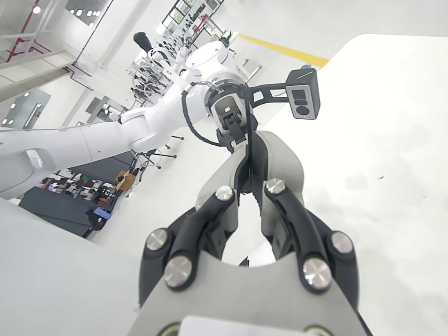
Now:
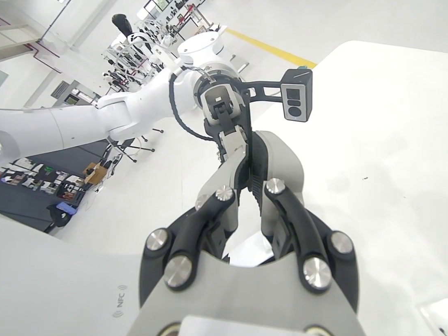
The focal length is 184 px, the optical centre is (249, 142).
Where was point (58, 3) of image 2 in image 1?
[89, 27]
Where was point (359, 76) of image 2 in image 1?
[373, 69]
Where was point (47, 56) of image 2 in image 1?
[81, 76]
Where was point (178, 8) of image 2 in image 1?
[192, 20]
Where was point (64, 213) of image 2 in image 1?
[100, 217]
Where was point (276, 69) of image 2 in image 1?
[289, 69]
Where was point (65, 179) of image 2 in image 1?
[101, 185]
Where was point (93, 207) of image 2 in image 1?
[124, 212]
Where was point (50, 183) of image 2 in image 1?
[89, 189]
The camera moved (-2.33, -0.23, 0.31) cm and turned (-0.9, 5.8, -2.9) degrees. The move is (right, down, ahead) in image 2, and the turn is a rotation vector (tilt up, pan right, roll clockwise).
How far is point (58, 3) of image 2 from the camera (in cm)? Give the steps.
Same point in image 1: (89, 27)
Lens distortion: small
With the camera's turn undone = (89, 27) rotated by (0.9, -5.8, 2.9) degrees = (58, 2)
Shift in y = 2 - 3 = -1 px, too small to triangulate
Depth ~ 526.9 cm
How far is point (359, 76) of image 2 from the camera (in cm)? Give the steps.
Same point in image 1: (373, 69)
Lens distortion: small
With the camera's turn undone = (373, 69) rotated by (0.9, -5.8, 2.9) degrees = (352, 76)
Shift in x = 352 - 359 = -7 px, too small to triangulate
Depth ~ 60.0 cm
